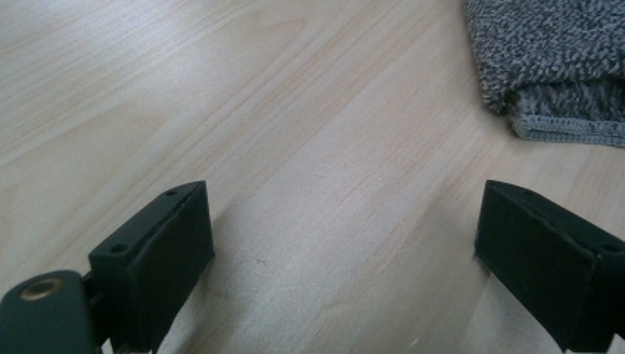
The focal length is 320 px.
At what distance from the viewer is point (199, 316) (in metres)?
0.092

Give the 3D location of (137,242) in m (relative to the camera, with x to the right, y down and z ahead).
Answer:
(-0.034, 0.013, 0.061)

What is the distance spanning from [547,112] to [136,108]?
15.9cm

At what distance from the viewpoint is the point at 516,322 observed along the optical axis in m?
0.091

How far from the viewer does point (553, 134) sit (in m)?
0.120

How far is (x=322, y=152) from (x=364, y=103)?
2.9cm

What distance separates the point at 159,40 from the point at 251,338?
133 mm

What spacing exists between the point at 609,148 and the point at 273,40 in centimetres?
14.2

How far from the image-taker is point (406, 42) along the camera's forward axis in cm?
14.7

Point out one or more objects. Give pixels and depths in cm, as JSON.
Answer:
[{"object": "folded grey cloth", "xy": [550, 62], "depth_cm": 11.6}]

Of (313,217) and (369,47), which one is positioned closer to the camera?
(313,217)

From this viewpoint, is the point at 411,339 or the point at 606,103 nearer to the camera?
the point at 411,339

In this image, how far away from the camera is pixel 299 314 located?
92 millimetres

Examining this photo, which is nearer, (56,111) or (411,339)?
(411,339)

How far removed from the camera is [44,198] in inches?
4.28

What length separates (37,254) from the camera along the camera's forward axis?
0.100m

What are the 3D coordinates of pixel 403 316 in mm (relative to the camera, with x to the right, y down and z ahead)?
(26, 40, 92)

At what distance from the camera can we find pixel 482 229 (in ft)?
0.281
